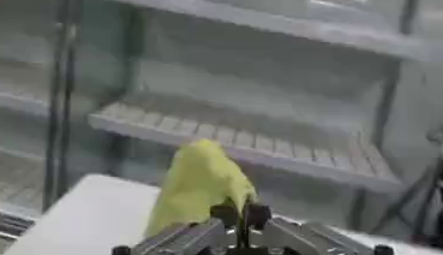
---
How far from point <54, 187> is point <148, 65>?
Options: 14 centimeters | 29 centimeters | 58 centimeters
58 centimeters
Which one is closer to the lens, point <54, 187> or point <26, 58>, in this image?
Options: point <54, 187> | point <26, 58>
point <54, 187>
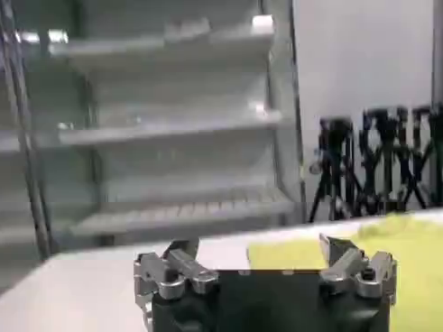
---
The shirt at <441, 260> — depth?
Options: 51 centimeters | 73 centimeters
51 centimeters
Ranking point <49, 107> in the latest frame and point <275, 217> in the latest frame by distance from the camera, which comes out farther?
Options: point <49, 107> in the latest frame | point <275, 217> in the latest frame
point <275, 217> in the latest frame
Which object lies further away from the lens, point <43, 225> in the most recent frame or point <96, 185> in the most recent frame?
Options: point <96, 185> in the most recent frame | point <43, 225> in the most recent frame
point <96, 185> in the most recent frame
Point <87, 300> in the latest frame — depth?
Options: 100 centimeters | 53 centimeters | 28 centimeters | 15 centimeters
53 centimeters
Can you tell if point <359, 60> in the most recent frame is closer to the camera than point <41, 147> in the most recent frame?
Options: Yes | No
No
